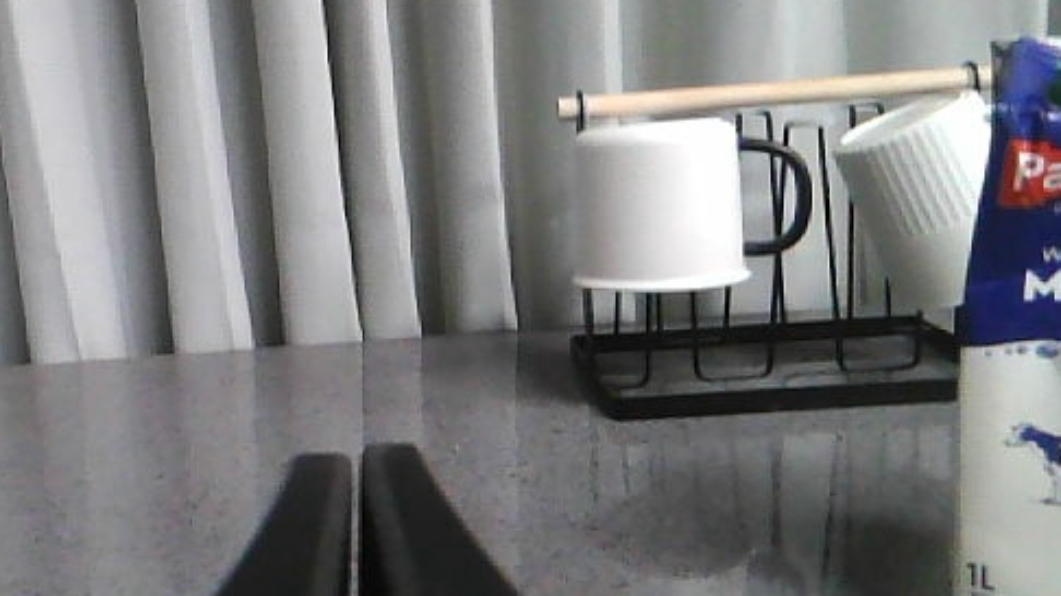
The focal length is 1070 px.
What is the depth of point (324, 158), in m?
0.770
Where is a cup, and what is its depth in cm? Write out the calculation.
Location: (660, 206)
Endpoints: (575, 205), (811, 205)
Size in pixels = 811 − 575 = 236 px
Actual size ≈ 12.5 cm
Distance from the camera = focal length × actual size / size in pixels = 1070 × 12.5 / 236 = 56.7 cm
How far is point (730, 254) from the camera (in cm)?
57.3
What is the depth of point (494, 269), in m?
0.802
